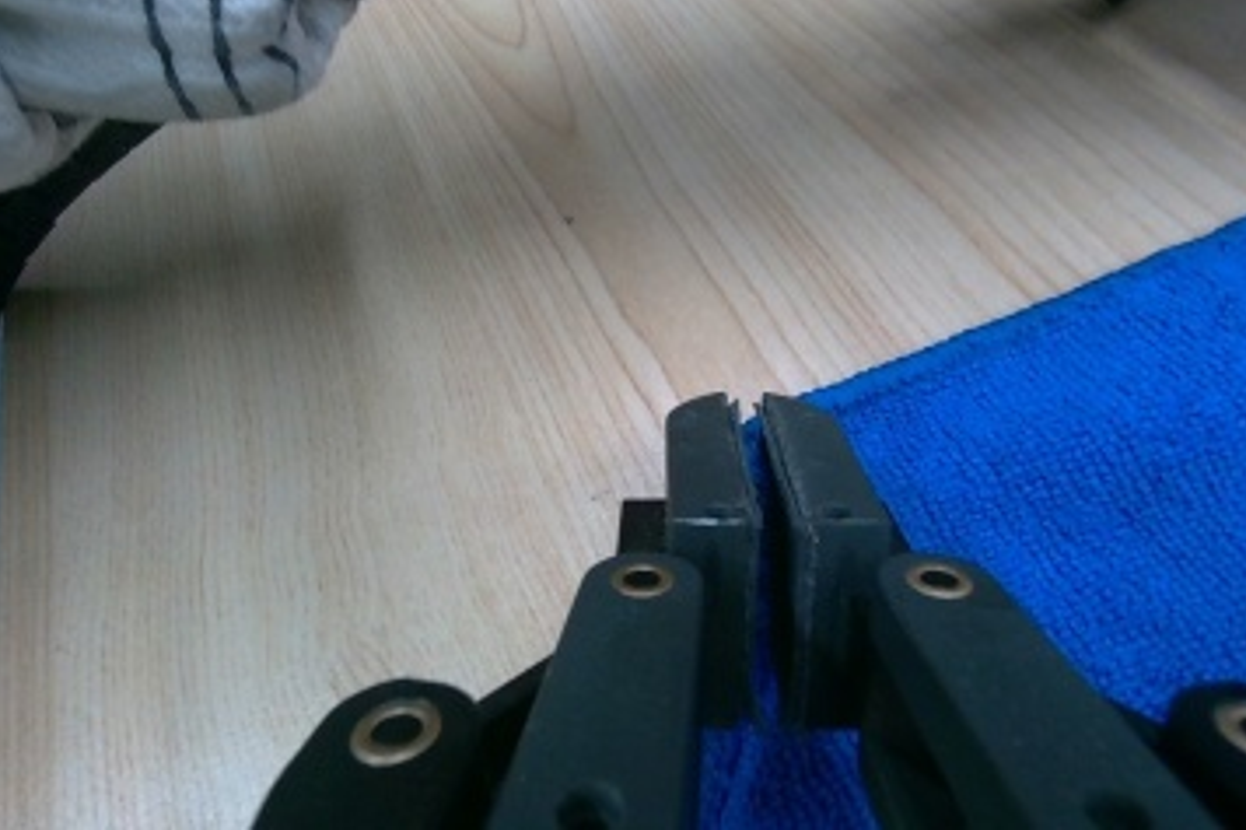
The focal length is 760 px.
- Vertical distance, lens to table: 5 in
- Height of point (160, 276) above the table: 0 in
